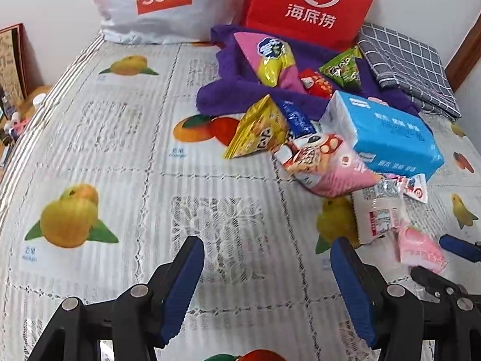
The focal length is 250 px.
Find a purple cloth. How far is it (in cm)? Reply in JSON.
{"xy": [238, 88], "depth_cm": 26.9}
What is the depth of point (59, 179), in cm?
17.3
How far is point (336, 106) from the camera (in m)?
0.277
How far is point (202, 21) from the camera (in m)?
0.351
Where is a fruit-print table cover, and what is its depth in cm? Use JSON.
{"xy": [117, 144], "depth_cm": 21.5}
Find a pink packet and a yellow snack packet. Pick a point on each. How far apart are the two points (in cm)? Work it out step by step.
Pink packet: at (323, 162), depth ≈ 20.9 cm
Yellow snack packet: at (263, 129), depth ≈ 22.9 cm
Difference across the image ≈ 5.9 cm
Depth difference = 22.9 - 20.9 = 2.0 cm
Straight-line distance = √(difference across the image² + depth difference²) = √(5.9² + 2.0²) = 6.2 cm
